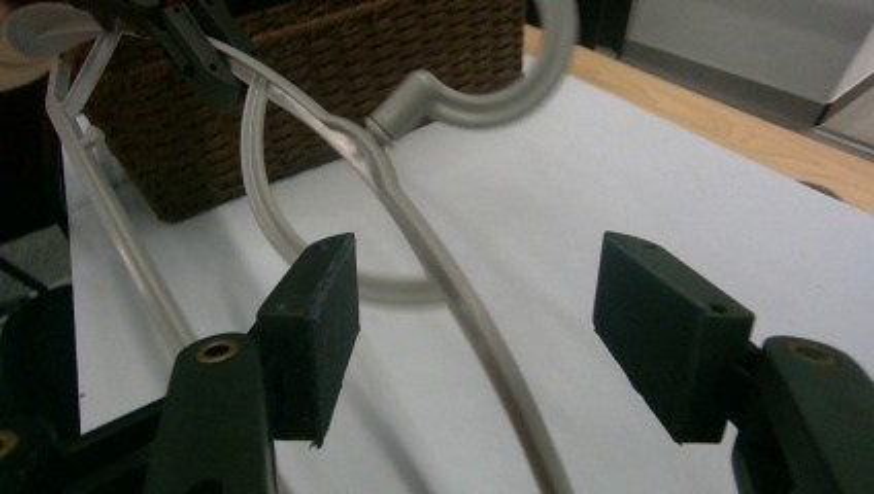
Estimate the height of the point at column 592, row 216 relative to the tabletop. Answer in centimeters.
Approximately 0.0cm.
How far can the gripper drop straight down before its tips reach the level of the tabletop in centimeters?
Approximately 15.3cm.
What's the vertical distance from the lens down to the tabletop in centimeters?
Approximately 24.2cm.
